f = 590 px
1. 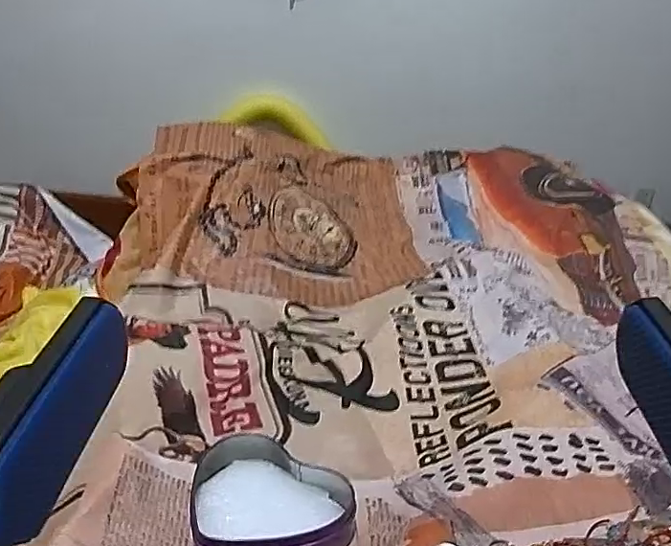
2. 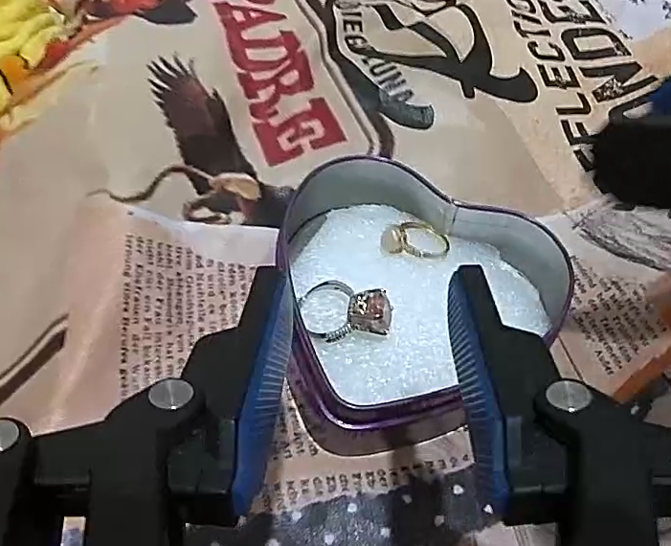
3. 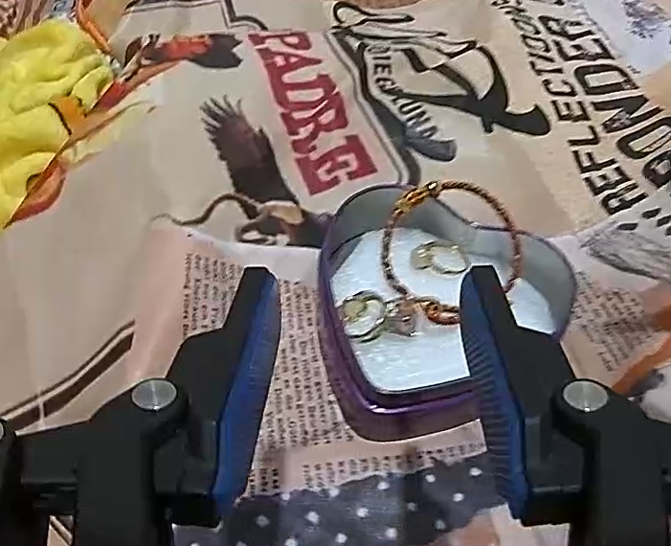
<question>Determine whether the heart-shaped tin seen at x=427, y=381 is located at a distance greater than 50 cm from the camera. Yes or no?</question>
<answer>No.</answer>
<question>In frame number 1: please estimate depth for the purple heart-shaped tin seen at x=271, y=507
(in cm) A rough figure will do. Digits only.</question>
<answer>35</answer>
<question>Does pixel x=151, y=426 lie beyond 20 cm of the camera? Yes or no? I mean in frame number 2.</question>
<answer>No.</answer>
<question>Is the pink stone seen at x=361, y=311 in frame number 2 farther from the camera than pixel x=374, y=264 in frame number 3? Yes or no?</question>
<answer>No.</answer>
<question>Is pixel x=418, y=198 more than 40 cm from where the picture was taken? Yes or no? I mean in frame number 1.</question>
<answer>Yes.</answer>
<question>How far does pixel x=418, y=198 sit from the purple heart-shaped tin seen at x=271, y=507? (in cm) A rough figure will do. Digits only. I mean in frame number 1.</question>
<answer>68</answer>
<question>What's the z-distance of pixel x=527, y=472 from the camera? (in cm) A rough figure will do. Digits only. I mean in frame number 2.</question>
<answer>7</answer>
